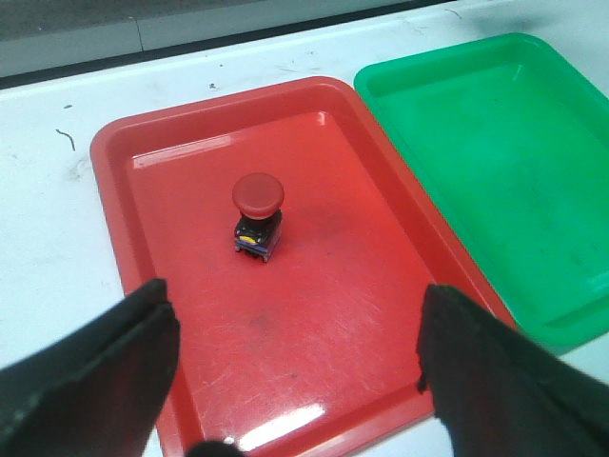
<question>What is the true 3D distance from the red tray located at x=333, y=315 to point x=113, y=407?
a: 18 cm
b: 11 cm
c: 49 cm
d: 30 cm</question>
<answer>d: 30 cm</answer>
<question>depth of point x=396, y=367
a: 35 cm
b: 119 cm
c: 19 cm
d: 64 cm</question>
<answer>a: 35 cm</answer>
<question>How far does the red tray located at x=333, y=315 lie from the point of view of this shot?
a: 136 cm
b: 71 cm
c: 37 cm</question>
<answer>c: 37 cm</answer>
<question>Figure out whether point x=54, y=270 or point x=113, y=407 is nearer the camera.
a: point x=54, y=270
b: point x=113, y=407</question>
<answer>b: point x=113, y=407</answer>
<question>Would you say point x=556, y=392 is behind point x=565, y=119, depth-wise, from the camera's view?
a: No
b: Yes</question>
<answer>a: No</answer>
